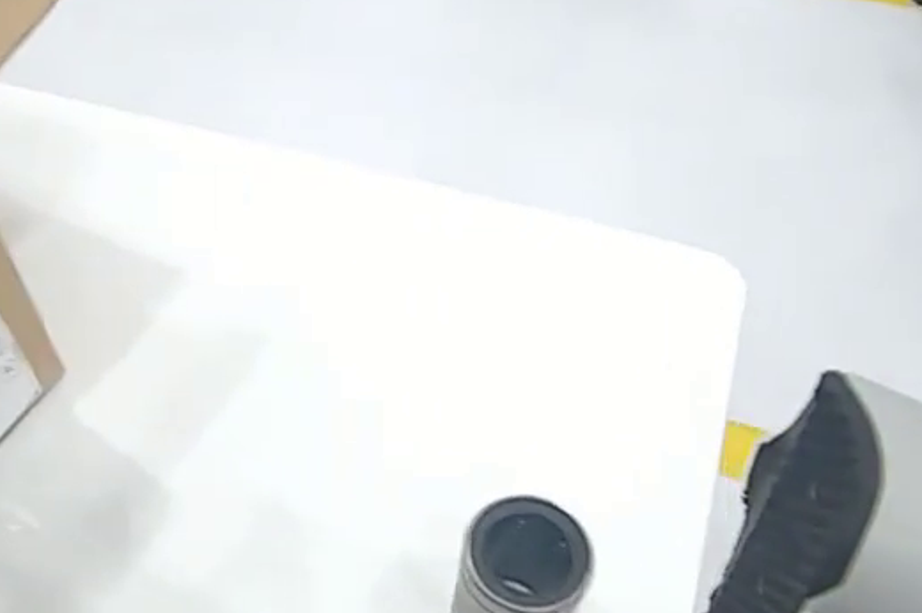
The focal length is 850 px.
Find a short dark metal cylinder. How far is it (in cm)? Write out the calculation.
Pixel: (520, 587)
Endpoints: (459, 570), (581, 600)
Span in pixels = √((581 − 459)² + (600 − 570)²) = 126 px
Actual span ≈ 4.8 cm
Distance from the camera = focal length × actual span ÷ span in pixels = 850 × 4.8 ÷ 126 = 32.4 cm
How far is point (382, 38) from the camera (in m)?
1.918
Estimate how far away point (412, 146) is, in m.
1.673
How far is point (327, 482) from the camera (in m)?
0.430
